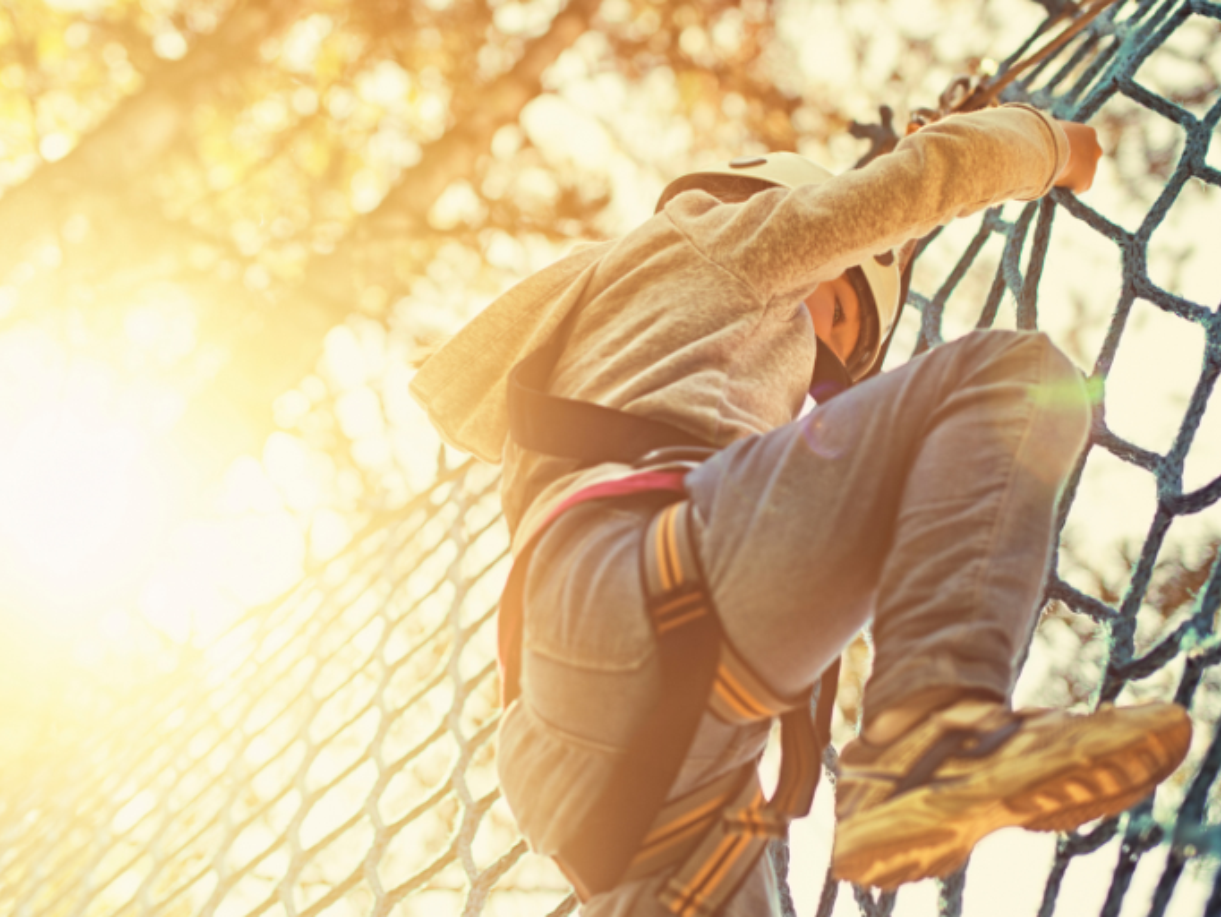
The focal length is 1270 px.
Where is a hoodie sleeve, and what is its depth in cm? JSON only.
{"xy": [883, 201], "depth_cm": 101.4}
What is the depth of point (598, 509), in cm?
90.2
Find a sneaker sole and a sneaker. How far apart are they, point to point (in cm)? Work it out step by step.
Sneaker sole: at (1003, 805), depth ≈ 70.4 cm
Sneaker: at (992, 781), depth ≈ 68.5 cm
Offset in the image plane ≈ 2.1 cm
Depth offset = 70.4 - 68.5 = 1.9 cm
Distance = √(offset in the image plane² + depth offset²) = √(2.1² + 1.9²) = 2.8 cm
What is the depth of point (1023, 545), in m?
0.761
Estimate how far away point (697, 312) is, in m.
1.025
